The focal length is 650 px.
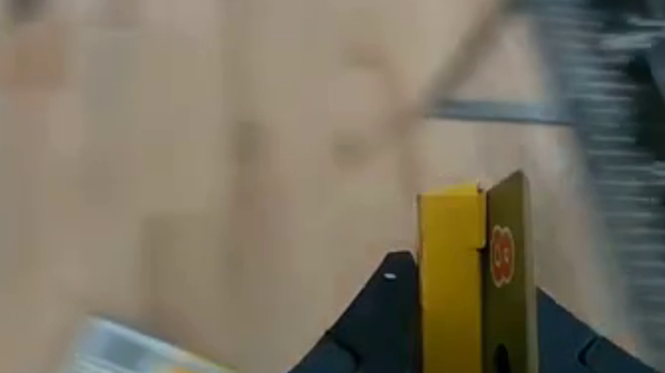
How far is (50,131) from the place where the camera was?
0.374 m

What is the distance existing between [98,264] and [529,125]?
0.306 meters

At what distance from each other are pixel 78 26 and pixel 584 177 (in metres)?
0.310

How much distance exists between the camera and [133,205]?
1.206 feet

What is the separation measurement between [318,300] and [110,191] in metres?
0.129

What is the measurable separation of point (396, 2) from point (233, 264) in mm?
247

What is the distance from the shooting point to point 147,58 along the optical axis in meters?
0.414

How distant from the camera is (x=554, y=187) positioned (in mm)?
452

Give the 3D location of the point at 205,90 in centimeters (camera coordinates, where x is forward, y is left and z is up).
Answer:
(41.4, 7.8, 6.0)

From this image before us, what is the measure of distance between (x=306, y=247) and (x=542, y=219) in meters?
0.169

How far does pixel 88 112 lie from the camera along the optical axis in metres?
0.387

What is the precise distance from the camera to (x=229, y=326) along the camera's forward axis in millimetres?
349

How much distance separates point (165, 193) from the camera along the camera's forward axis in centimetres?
37.6

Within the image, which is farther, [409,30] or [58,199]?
[409,30]

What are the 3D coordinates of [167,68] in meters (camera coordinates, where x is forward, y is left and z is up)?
(0.414, 0.101, 0.073)

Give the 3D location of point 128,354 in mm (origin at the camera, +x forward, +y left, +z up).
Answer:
(318, 96, -79)

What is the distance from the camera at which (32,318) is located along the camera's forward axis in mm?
327

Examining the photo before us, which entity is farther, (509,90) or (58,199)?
(509,90)

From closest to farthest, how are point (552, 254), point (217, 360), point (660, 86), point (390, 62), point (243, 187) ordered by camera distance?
point (660, 86) < point (217, 360) < point (243, 187) < point (552, 254) < point (390, 62)

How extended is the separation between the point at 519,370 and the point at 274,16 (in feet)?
1.362

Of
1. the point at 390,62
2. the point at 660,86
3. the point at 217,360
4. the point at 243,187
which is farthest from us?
the point at 390,62

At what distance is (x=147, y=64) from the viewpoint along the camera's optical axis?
0.412 meters
